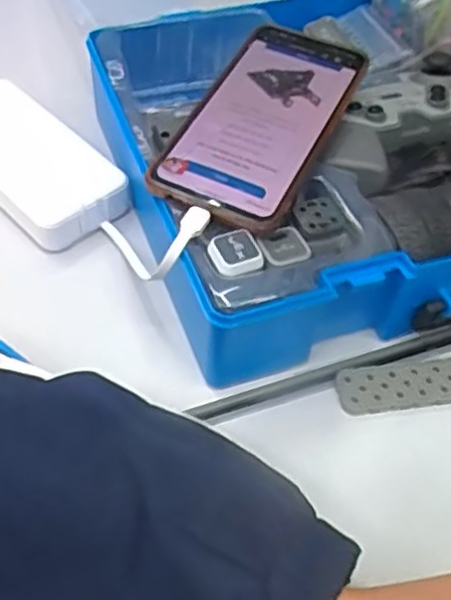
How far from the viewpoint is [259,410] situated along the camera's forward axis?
1.206 ft

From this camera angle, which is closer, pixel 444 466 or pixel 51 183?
pixel 444 466

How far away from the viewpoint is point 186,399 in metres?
0.363

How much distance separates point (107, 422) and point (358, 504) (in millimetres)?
141

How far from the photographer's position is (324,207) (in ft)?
1.180

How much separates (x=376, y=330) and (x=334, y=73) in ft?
0.508

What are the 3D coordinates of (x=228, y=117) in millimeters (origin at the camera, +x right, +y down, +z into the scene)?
(2, -103, 379)

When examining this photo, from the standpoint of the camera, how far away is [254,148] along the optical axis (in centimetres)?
36.7

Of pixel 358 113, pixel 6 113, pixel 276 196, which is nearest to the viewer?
pixel 276 196

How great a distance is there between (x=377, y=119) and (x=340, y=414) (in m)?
0.177

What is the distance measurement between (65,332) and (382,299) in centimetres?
18.0

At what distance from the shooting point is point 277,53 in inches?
16.25

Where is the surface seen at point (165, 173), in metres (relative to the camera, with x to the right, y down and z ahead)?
(-0.032, -0.067, 0.355)

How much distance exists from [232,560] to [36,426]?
0.317ft

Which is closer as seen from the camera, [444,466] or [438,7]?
[444,466]

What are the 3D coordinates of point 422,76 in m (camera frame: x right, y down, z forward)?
(0.131, -0.149, 0.457)

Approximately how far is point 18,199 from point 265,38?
184 millimetres

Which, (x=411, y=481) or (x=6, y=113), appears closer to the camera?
(x=411, y=481)

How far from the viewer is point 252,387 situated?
37.2 centimetres

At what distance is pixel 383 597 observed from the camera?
25.3 cm

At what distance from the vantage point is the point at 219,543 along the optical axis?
257mm

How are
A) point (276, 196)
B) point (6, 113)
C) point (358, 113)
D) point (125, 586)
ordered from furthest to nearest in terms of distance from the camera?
1. point (6, 113)
2. point (358, 113)
3. point (276, 196)
4. point (125, 586)

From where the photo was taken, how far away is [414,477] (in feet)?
1.160
